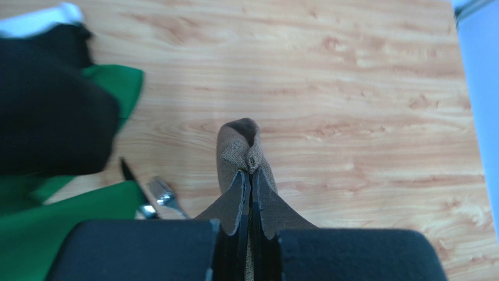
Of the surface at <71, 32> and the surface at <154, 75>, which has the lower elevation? The surface at <154, 75>.
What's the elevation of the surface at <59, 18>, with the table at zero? 0.017 metres.
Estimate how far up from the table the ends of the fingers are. 0.294 metres.
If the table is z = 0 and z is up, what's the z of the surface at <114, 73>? 0.030 metres.
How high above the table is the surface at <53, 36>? 0.035 metres.
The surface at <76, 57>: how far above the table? 0.032 metres.
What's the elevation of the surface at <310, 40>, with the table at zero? 0.000 metres.
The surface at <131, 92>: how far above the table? 0.021 metres.
